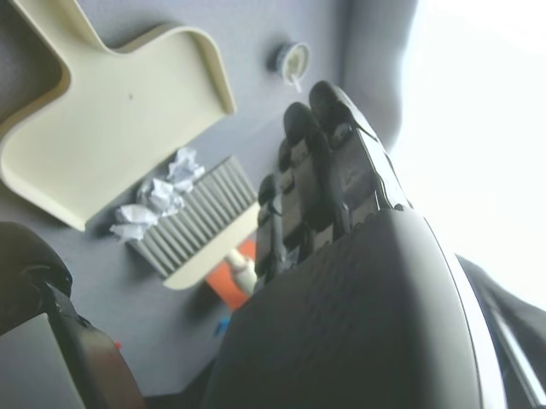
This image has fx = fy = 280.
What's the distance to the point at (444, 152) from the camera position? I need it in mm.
Roughly 404 mm from the viewpoint.
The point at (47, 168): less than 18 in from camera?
Yes
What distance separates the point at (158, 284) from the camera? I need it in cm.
Somewhere near 36.8 cm.
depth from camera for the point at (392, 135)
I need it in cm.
Its depth is about 43.2 cm.
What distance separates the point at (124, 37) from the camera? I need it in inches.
About 7.5 in.
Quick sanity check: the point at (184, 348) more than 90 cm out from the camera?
No
